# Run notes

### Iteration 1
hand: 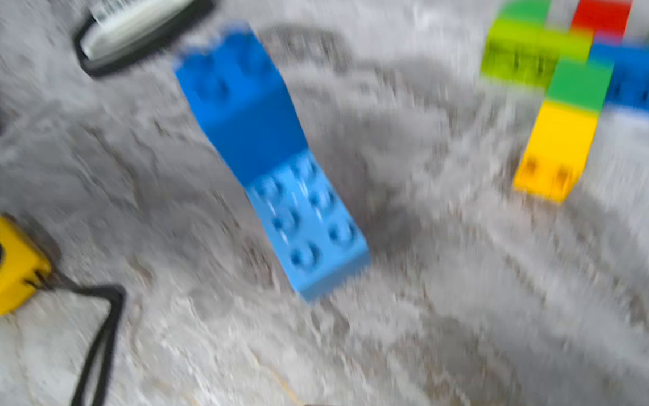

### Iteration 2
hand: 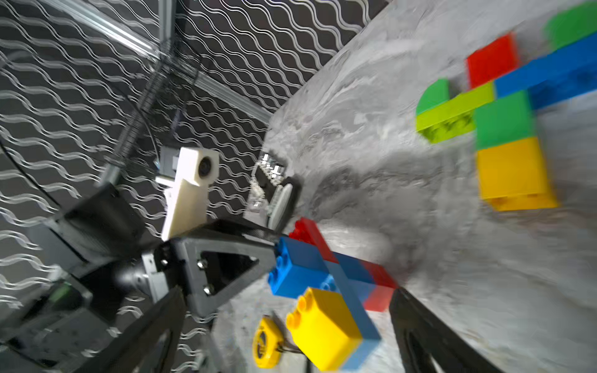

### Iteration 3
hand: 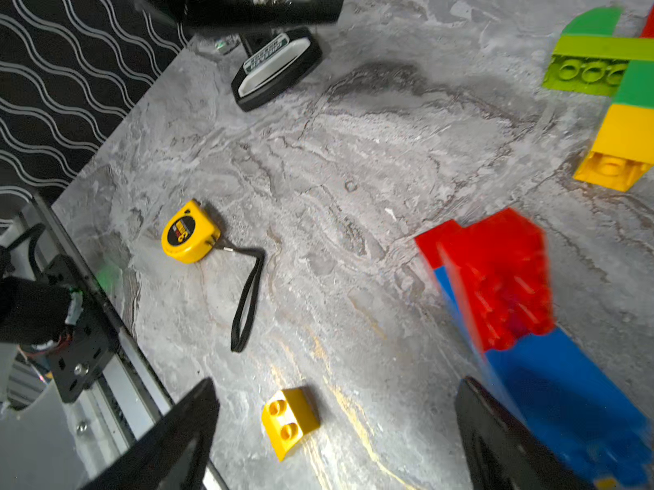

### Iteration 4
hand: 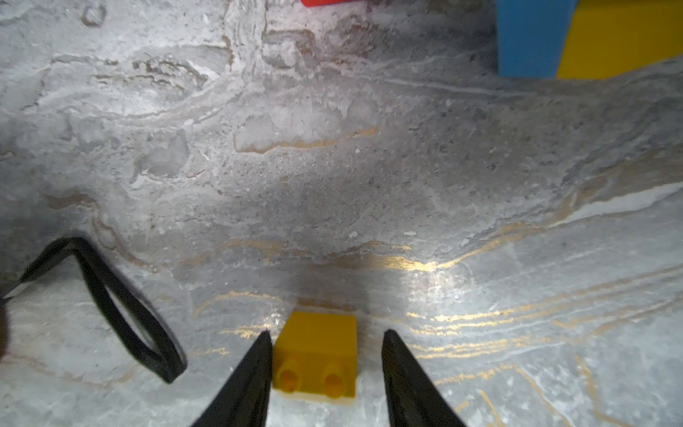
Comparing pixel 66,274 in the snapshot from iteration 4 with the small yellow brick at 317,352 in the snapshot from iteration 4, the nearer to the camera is the small yellow brick at 317,352 in the snapshot from iteration 4.
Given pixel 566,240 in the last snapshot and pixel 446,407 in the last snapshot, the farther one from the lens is pixel 566,240 in the last snapshot.
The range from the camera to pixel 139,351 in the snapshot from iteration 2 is 6.8 centimeters.
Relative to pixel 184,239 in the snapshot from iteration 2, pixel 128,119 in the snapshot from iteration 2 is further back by 44.5 centimeters.
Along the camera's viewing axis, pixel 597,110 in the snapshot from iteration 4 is 10.7 centimeters out.
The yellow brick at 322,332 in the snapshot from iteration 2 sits 12.4 centimeters from the camera.
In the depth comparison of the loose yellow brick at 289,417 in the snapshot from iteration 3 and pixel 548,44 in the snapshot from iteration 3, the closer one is the loose yellow brick at 289,417 in the snapshot from iteration 3.
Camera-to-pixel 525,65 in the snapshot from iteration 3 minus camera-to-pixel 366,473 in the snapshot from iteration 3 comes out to 6.1 centimeters.
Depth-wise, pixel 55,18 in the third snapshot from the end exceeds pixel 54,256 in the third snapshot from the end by 38.3 centimeters.
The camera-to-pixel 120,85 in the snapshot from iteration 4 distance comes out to 11.7 centimeters.
